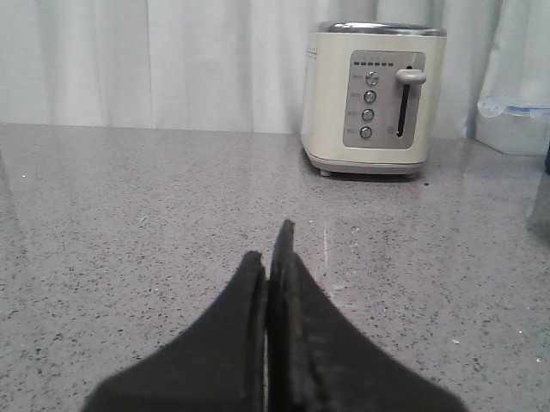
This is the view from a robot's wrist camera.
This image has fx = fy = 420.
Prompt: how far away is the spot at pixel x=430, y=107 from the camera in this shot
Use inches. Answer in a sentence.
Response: That's 19.5 inches.

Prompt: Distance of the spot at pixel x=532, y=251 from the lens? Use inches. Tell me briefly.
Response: Roughly 14.2 inches.

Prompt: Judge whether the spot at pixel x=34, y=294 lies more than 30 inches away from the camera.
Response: no

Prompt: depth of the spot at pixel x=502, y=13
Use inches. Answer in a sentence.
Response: The camera is 27.7 inches from the spot at pixel x=502, y=13.

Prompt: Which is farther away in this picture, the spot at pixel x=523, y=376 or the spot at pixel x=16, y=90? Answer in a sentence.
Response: That would be the spot at pixel x=16, y=90.

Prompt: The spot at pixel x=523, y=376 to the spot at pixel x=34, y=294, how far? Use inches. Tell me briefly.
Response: Estimated: 11.7 inches.

